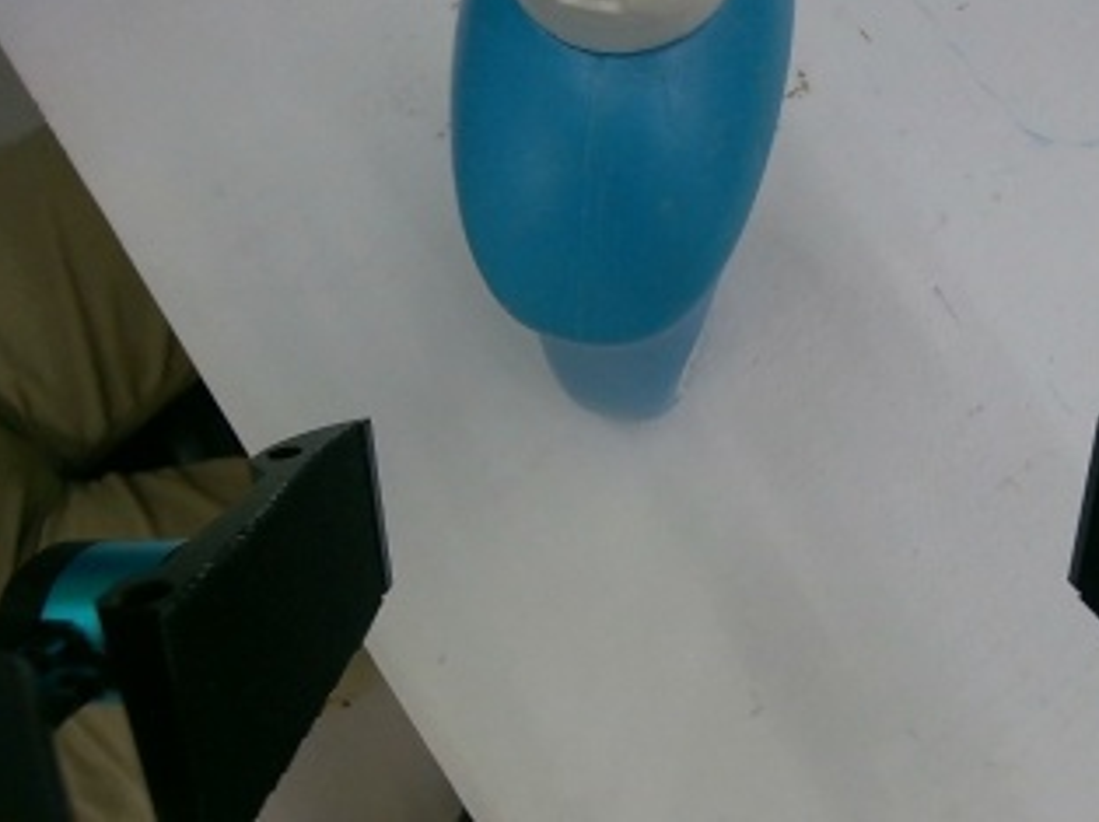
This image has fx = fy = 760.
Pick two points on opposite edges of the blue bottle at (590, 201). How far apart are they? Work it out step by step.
True size ≈ 4.5 cm
Endpoints: (460, 201), (750, 201)
Size in the image = 750 − 460 = 290 px
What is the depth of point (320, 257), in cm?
27.8
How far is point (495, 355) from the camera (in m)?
0.273
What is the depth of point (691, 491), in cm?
26.6
